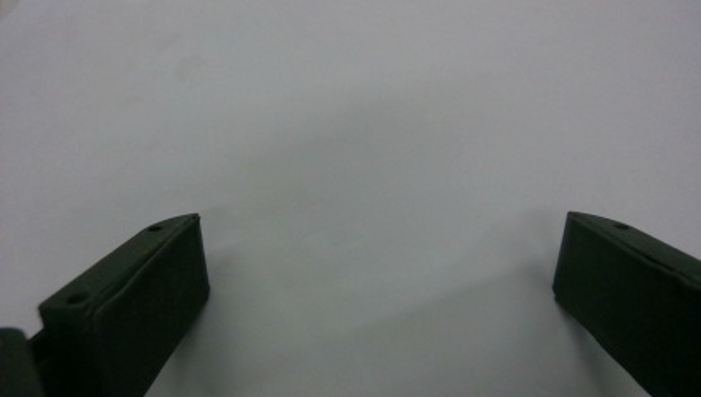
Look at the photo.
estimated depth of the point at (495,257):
5 in
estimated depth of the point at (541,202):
5 in
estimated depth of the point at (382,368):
4 in
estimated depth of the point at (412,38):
6 in
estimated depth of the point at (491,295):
4 in
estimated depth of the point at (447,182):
5 in
